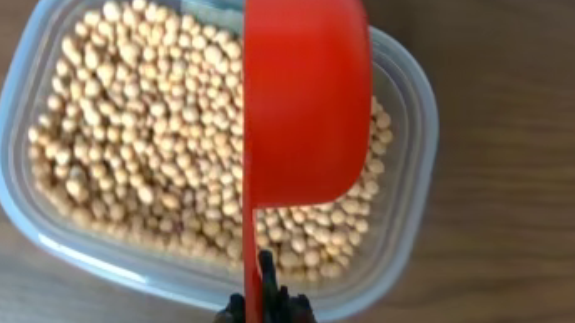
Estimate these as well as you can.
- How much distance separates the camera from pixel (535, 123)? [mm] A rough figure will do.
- The distance between the lens and pixel (535, 123) is 302 mm.
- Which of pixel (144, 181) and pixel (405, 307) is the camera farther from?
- In terms of distance to the camera, between pixel (144, 181) and pixel (405, 307) the larger belongs to pixel (405, 307).
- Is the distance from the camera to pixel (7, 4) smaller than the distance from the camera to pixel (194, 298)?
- no
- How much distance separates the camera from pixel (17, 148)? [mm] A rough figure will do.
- The distance from the camera to pixel (17, 148) comes out to 188 mm.
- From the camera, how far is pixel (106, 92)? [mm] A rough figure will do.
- From where the picture was taken, pixel (106, 92) is about 212 mm away.
